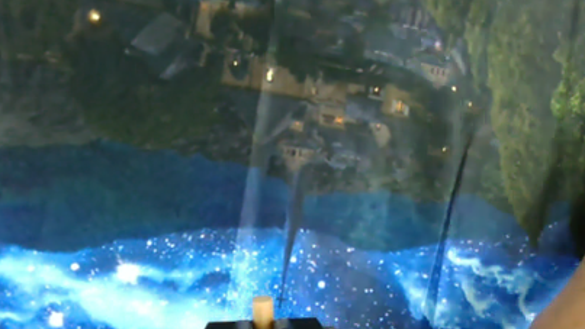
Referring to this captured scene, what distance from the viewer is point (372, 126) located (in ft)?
1.440

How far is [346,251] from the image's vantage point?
17.29 inches

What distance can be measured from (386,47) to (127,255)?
0.768 ft

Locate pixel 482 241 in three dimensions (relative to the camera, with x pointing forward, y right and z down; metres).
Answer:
(0.467, 0.146, 0.058)

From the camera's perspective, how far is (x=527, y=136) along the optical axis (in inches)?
18.59

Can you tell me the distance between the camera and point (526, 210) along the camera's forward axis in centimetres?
47.5

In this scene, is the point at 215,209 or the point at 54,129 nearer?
the point at 54,129

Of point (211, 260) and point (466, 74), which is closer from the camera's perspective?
point (211, 260)

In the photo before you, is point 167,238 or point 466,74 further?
point 466,74

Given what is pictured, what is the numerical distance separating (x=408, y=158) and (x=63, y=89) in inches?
9.73

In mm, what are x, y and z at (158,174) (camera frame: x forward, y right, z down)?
(402, -89, 6)

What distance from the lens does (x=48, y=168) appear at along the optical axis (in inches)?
15.21

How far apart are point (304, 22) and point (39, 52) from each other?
0.581 feet

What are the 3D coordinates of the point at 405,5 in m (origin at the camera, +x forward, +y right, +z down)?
(0.439, 0.084, -0.117)

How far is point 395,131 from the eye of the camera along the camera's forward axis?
44.4cm

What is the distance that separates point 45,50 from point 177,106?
0.298 ft

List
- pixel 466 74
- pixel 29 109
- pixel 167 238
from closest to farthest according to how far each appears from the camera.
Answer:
1. pixel 29 109
2. pixel 167 238
3. pixel 466 74

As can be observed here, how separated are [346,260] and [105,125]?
194 mm

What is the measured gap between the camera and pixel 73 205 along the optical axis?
0.391 metres

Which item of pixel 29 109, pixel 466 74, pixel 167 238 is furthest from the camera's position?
pixel 466 74

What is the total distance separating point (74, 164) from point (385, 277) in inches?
9.22

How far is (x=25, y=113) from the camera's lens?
381 mm

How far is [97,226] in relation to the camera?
1.299ft
